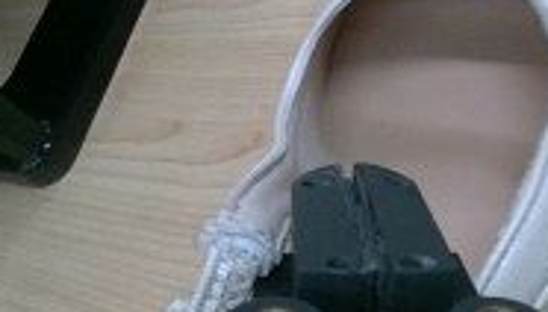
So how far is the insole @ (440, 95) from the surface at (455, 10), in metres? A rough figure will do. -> Around 0.02 m, point to point.
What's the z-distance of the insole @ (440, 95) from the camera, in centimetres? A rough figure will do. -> 18 cm from the camera.
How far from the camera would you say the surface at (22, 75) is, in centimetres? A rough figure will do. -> 25 cm.
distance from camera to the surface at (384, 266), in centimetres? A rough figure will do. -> Around 8 cm.
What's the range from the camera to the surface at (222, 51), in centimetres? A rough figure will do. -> 24 cm or so.
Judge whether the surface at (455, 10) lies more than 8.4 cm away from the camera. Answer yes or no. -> Yes.
